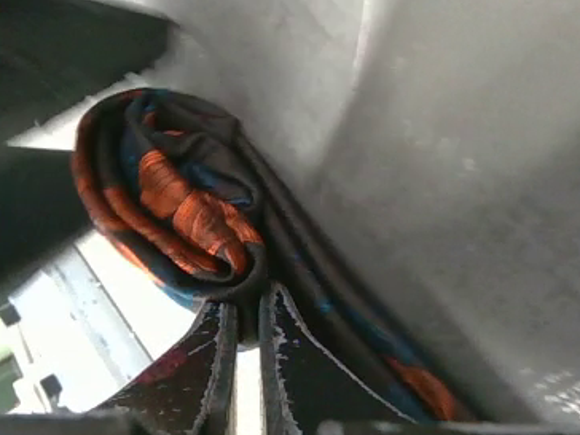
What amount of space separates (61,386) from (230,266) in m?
0.748

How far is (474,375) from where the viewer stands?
0.119m

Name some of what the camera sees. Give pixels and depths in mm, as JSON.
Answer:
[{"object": "small roll", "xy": [171, 199], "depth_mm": 131}]

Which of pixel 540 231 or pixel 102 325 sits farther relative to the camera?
pixel 102 325

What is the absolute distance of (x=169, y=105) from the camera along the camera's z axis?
0.466ft

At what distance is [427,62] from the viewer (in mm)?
94

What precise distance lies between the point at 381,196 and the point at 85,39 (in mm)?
71

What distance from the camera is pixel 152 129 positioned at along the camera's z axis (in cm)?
13.9

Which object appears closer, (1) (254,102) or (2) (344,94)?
(2) (344,94)

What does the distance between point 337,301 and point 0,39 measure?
8.7 centimetres

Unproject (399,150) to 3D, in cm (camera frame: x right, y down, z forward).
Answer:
(1.9, -1.1, 10.8)

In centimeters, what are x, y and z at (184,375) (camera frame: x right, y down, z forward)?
(-1.5, 2.2, 8.9)

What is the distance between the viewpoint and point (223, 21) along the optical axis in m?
0.132

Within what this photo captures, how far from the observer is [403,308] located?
0.128 metres

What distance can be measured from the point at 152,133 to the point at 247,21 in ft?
0.107

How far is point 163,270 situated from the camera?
0.129 meters

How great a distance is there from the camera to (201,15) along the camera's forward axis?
138 mm

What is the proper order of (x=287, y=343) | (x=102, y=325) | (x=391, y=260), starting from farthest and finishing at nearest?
(x=102, y=325), (x=391, y=260), (x=287, y=343)
